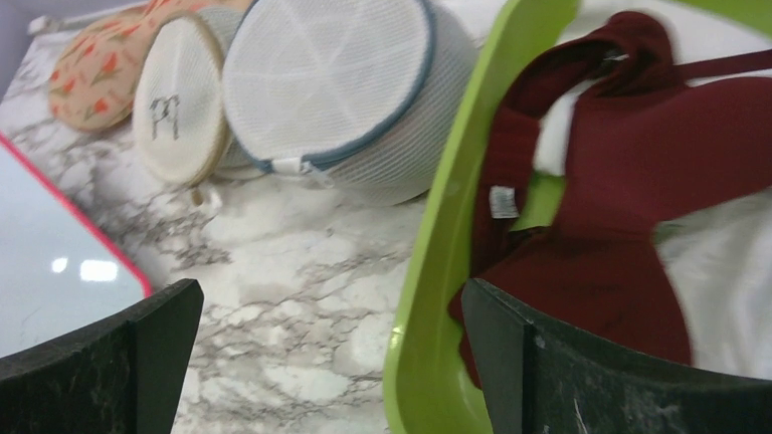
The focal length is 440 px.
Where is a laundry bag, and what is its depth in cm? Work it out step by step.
Position in the image: (350, 61)
Edges: (232, 45), (453, 117)
Span in the image = √((453 - 232)² + (117 - 45)²) = 232 px
Physical span ≈ 17.2 cm
Distance from the camera = focal length · physical span / span in the image = 440 · 17.2 / 232 = 32.6 cm
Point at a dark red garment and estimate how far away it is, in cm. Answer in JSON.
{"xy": [669, 142], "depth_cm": 20.7}
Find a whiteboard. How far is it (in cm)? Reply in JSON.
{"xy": [24, 274], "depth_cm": 39.9}
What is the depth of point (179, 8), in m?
0.471
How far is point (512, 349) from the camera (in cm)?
10.7
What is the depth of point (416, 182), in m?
0.317
